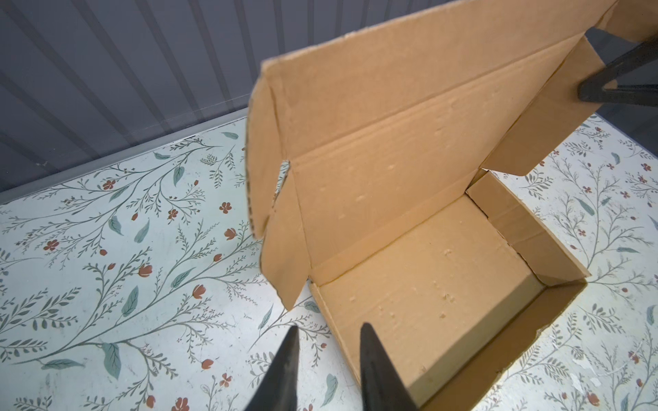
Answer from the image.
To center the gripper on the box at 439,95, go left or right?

right

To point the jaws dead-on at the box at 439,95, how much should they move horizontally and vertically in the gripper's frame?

0.065 m to the right / 0.081 m up

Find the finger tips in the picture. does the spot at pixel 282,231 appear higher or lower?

higher

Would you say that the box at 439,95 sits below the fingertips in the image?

no

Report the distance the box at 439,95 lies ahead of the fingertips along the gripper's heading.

around 0.082 m

